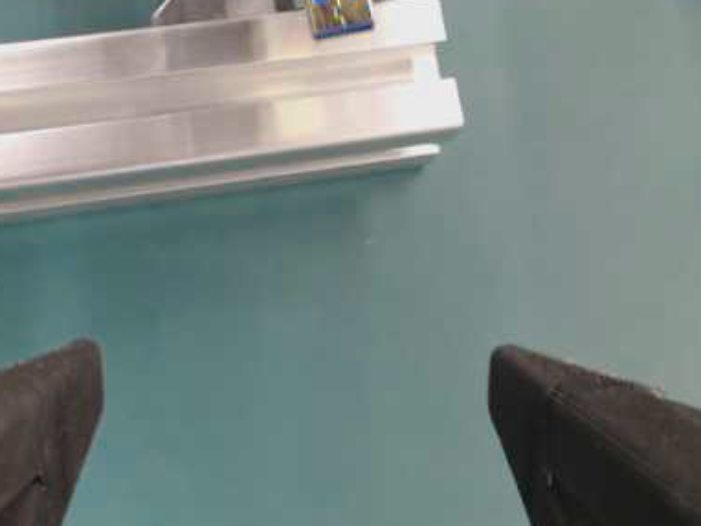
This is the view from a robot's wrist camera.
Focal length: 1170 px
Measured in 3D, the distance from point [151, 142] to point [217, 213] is 3.5 centimetres.
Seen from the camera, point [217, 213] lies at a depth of 26.5 centimetres.
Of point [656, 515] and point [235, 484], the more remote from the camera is point [235, 484].
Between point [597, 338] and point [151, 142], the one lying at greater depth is point [597, 338].
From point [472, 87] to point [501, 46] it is 1.3 centimetres.
